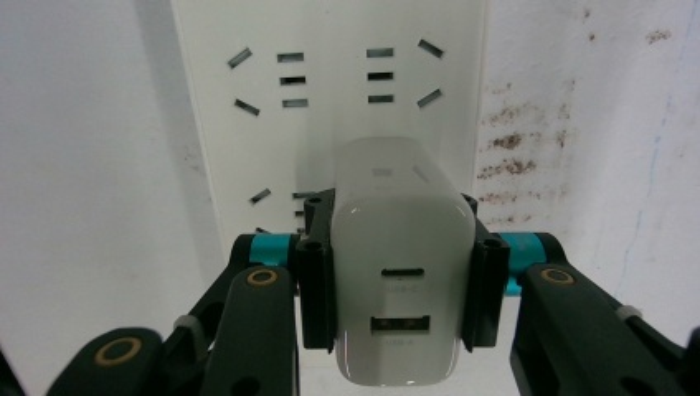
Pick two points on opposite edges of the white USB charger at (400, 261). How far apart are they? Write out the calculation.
Actual size ≈ 2.8 cm
Endpoints: (334, 261), (469, 261)
Size in pixels = 469 − 334 = 135 px
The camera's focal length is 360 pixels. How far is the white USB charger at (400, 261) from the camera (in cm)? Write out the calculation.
Distance from the camera = focal length × actual size ÷ size in pixels = 360 × 2.8 ÷ 135 = 7.5 cm
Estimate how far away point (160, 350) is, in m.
0.056
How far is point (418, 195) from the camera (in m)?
0.069
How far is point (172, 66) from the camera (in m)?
0.128
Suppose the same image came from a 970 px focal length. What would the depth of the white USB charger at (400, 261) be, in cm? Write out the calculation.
Distance from the camera = focal length × actual size ÷ size in pixels = 970 × 2.8 ÷ 135 = 20.1 cm
